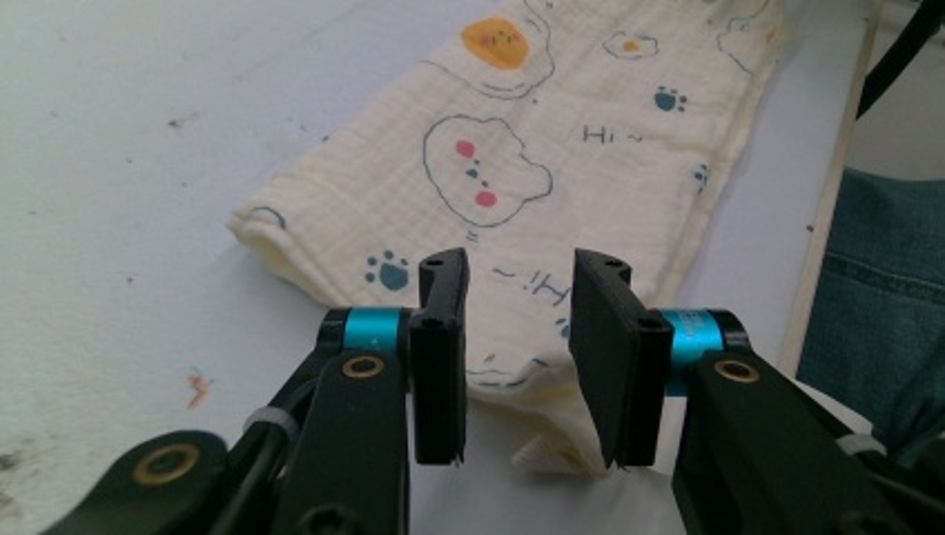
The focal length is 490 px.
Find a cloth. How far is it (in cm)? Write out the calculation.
Position in the image: (553, 141)
Endpoints: (366, 109), (693, 251)
Size in the image = sqrt((693 - 366)**2 + (251 - 109)**2) = 357 px
Physical size ~ 14.3 cm
Distance = focal length * physical size / size in the image = 490 * 14.3 / 357 = 19.6 cm
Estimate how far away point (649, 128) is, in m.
0.222
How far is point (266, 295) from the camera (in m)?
0.166
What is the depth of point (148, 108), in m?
0.227
